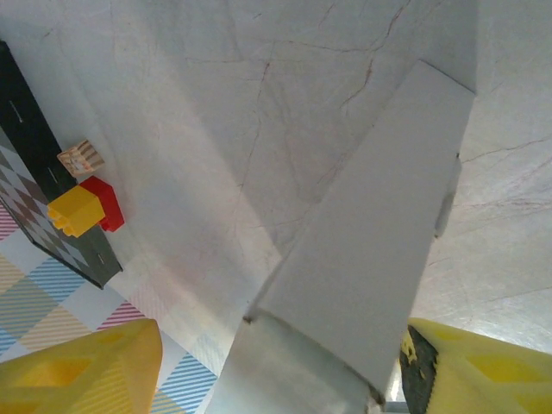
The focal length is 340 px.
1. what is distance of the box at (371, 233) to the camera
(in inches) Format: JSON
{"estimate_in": 3.3}
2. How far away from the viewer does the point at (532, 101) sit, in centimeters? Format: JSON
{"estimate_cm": 12.8}
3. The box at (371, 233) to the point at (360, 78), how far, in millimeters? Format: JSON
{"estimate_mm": 100}
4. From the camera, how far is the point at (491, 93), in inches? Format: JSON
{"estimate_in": 5.3}
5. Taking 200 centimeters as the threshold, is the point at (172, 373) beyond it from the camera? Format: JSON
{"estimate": false}
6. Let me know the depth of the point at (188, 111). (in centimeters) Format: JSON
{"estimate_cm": 23.3}
